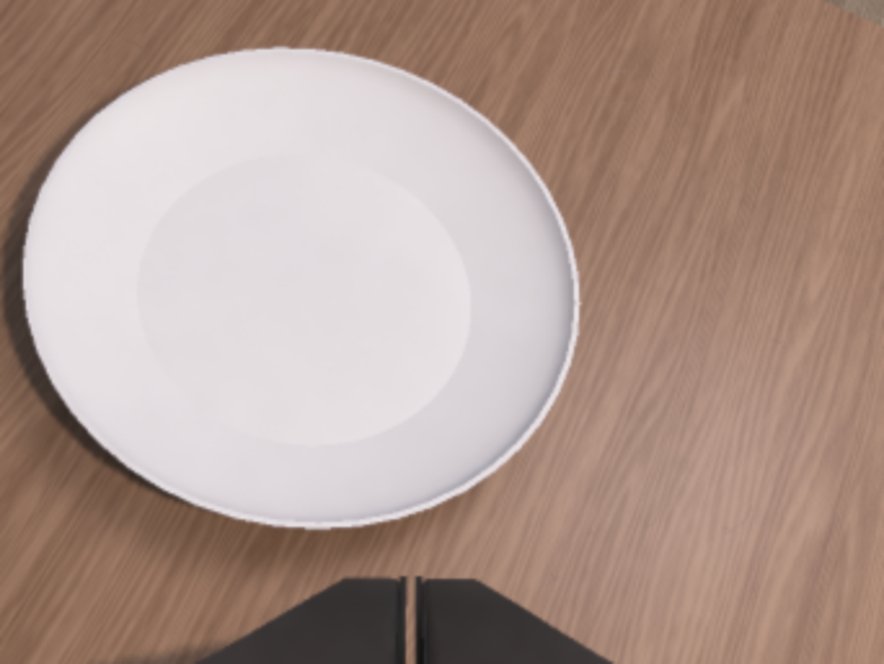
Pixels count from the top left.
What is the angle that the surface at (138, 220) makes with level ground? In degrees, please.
21°
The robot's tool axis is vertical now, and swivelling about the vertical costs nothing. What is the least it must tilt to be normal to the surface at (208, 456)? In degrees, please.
24°
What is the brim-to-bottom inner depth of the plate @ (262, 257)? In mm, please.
26 millimeters
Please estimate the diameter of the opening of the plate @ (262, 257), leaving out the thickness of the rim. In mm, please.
255 millimeters
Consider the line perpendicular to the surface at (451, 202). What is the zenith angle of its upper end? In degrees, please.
22°
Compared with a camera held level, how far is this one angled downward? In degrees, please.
60°
